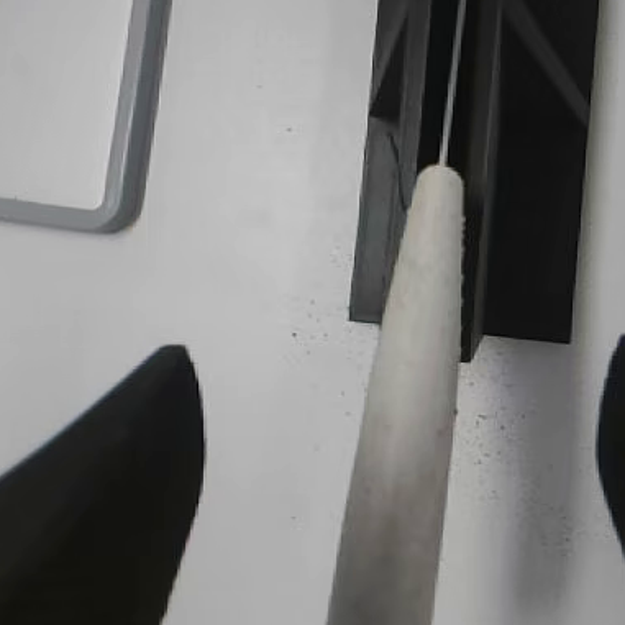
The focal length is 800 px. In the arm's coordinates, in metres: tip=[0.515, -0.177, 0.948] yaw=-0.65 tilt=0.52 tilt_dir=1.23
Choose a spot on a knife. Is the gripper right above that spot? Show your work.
Knife: at (406, 417)
Going straight down, the gripper lands at: (422, 389)
Error right in the image ≈ -0.003 m
Error up in the image ≈ -0.005 m
Image right, in the arm's axes = (cos(yaw), sin(yaw)) = (cos(-0.65), sin(-0.65)) = (0.796, -0.605)
Image up, in the arm's axes = (-sin(yaw), cos(yaw)) = (0.605, 0.796)
Move = error right · image right + error up · image up = -0.003 · (0.796, -0.605) + (-0.005) · (0.605, 0.796) = (-0.005, -0.002) m
Target = tip + move = (0.515, -0.177) + (-0.005, -0.002) = (0.510, -0.179) m
Distance to move = √((-0.005)² + (-0.002)²) = 0.005 m
Lined up (within 0.02 m)? 0.005 < 0.02, so yes
